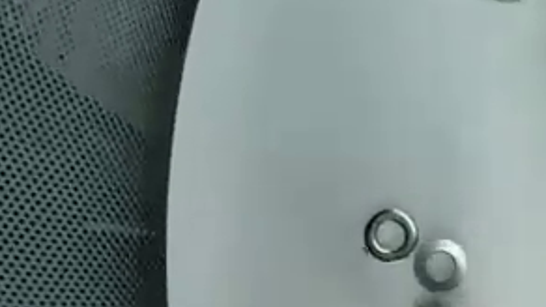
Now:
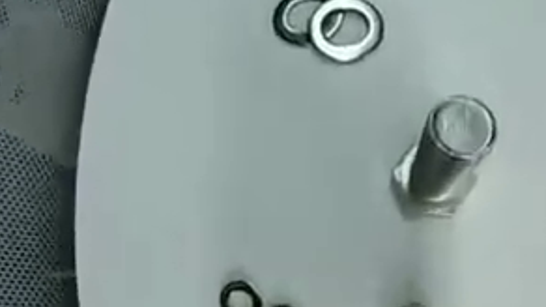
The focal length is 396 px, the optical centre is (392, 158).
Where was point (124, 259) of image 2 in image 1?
[240, 186]
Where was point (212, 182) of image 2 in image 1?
[362, 104]
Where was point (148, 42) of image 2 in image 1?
out of view
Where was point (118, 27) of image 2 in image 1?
out of view
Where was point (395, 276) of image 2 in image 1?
out of view
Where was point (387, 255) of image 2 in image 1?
out of view
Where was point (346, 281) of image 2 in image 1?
[510, 216]
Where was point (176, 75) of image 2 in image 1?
out of view
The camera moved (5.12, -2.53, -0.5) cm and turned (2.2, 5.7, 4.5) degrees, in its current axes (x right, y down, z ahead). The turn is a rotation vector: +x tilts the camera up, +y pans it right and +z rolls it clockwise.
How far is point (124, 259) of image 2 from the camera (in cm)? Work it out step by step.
In image 1: (240, 186)
Lens distortion: too large to triangulate
Estimated depth ≈ 15.3 cm
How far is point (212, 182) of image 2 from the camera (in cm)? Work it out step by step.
In image 1: (362, 104)
Lens distortion: too large to triangulate
Estimated depth ≈ 16.5 cm
